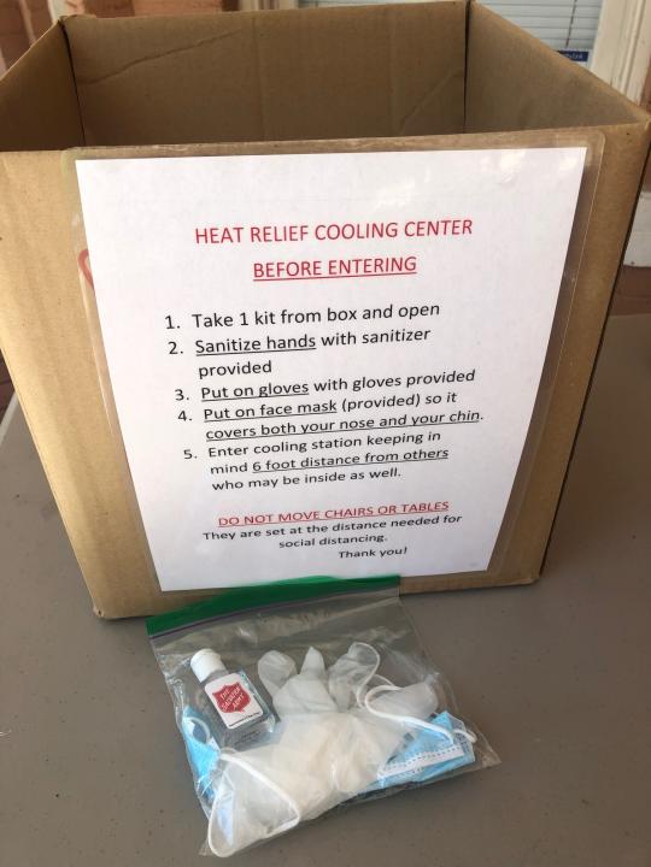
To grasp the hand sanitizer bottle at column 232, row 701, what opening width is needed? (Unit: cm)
About 3.1 centimetres.
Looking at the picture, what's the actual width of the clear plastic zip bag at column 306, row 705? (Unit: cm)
About 18.6 centimetres.
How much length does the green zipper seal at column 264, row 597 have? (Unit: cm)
About 17.3 centimetres.
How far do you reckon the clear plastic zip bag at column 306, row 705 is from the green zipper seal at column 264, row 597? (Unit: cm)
About 10.1 centimetres.
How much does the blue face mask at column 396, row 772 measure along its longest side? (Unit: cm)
About 16.7 centimetres.
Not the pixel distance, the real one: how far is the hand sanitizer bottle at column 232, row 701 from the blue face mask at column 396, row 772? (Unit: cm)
About 10.7 centimetres.
